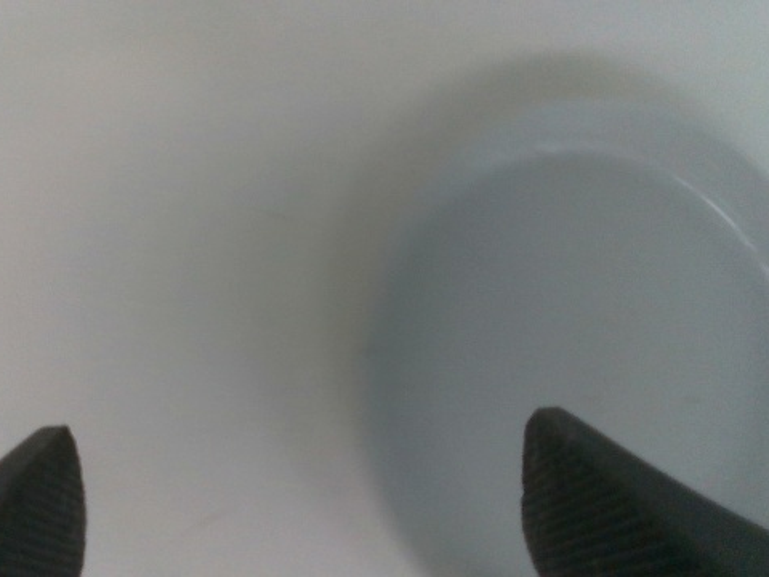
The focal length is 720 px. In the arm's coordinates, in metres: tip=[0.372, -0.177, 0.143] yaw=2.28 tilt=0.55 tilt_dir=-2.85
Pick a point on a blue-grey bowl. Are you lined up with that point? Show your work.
Blue-grey bowl: at (590, 305)
Where the gripper would land: (228, 430)
Error right in the picture ≈ 0.119 m
Error up in the picture ≈ 0.033 m
Picture right, in the arm's axes = (cos(yaw), sin(yaw)) = (cos(2.28), sin(2.28)) = (-0.651, 0.759)
Picture up, in the arm's axes = (-sin(yaw), cos(yaw)) = (-0.759, -0.651)
Move = error right · picture right + error up · picture up = 0.119 · (-0.651, 0.759) + 0.033 · (-0.759, -0.651) = (-0.103, 0.069) m
Goal = tip + move = (0.372, -0.177) + (-0.103, 0.069) = (0.269, -0.108) m
Length of the move = √((-0.103)² + 0.069²) = 0.124 m
Lined up (within 0.02 m)? 0.124 ≥ 0.02, so no
